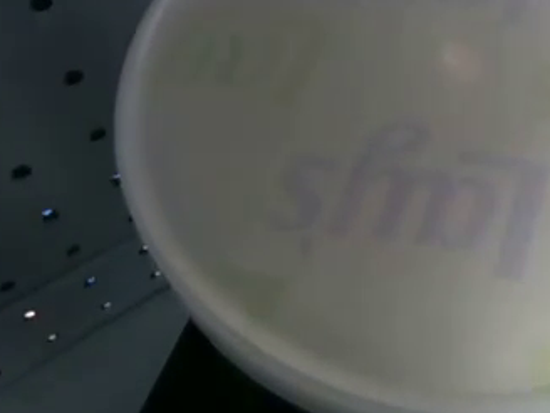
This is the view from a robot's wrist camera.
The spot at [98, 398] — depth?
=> It's about 252 millimetres away.
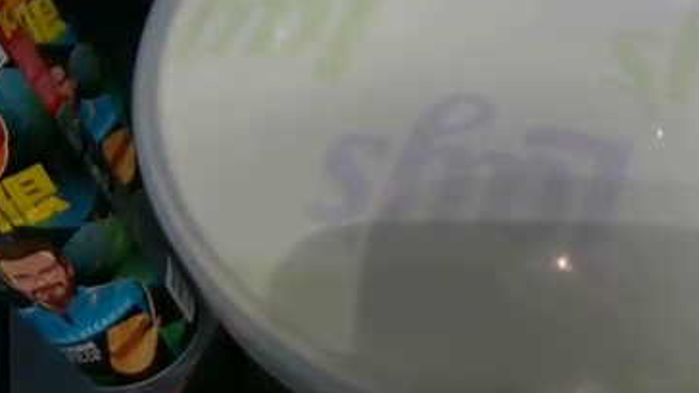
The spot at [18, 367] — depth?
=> It's about 344 millimetres away.
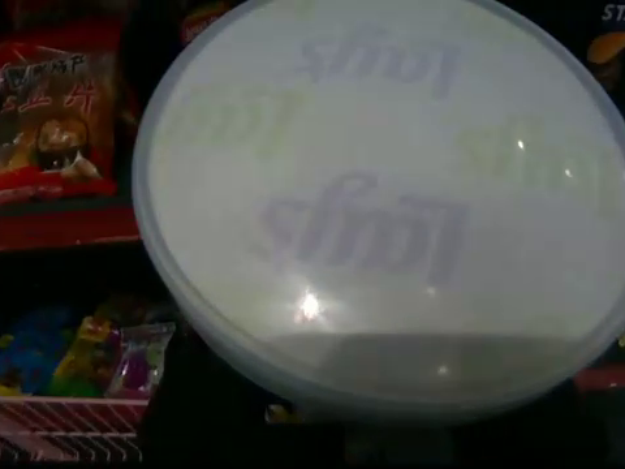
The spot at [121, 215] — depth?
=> It's about 482 millimetres away.
